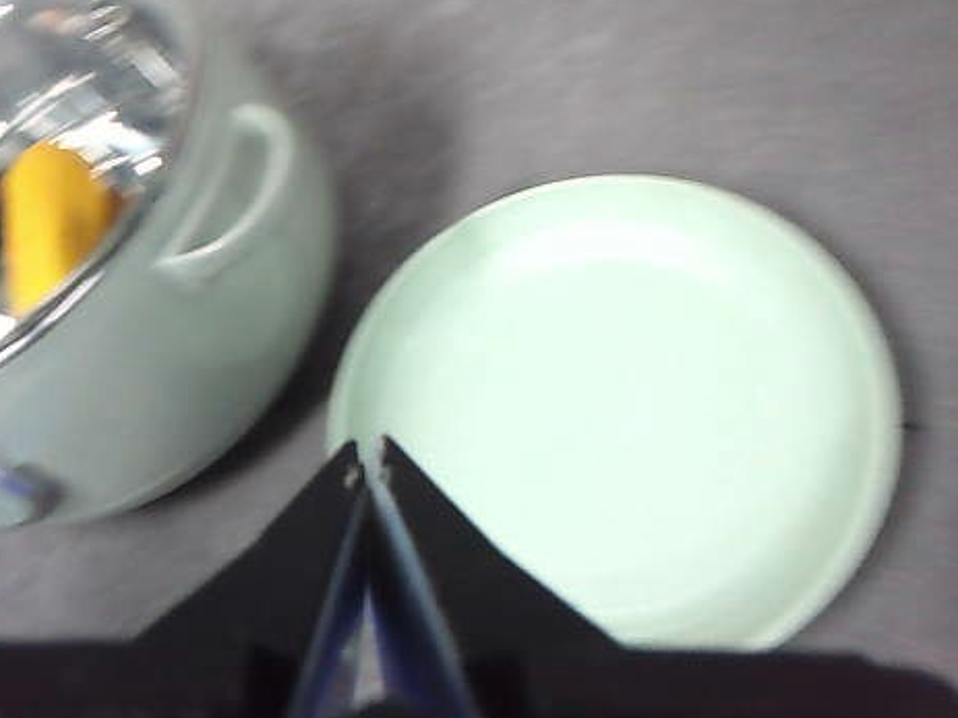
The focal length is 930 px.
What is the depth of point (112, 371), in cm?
33.5
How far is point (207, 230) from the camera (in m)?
0.338
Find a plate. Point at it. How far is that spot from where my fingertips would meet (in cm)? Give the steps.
Where the fingertips would meet: at (369, 462), depth: about 13.4 cm
Plate: at (636, 373), depth: about 36.1 cm
Forward = object depth - fingertip depth = 36.1 - 13.4 = 22.7 cm
Right of the fingertips: about 10.3 cm
Down from the fingertips: about 0.9 cm
Distance = sqrt(forward^2 + right^2 + down^2) = sqrt(22.7^2 + 10.3^2 + 0.9^2) = 24.9 cm
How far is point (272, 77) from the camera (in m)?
0.546
